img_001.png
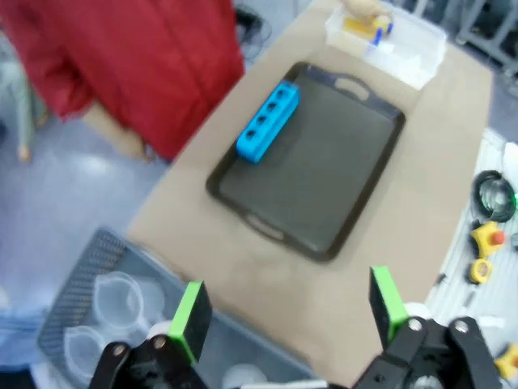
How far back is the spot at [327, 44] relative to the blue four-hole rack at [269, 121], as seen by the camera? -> Around 12.6 centimetres.
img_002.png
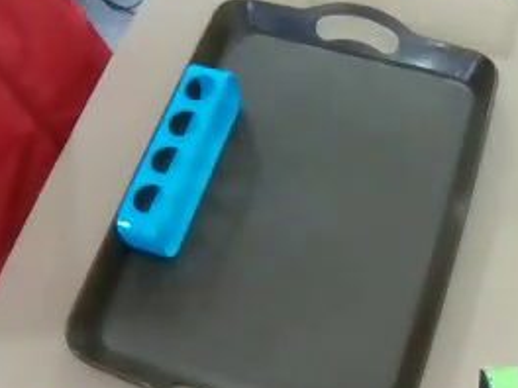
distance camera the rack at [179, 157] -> Around 59.5 centimetres.
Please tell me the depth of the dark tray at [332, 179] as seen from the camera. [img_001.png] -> Around 57.5 centimetres.
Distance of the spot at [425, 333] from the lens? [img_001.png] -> Around 8.0 centimetres.
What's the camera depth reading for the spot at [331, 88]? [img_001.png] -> Around 63.8 centimetres.
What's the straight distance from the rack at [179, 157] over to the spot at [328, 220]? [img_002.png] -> Around 13.9 centimetres.
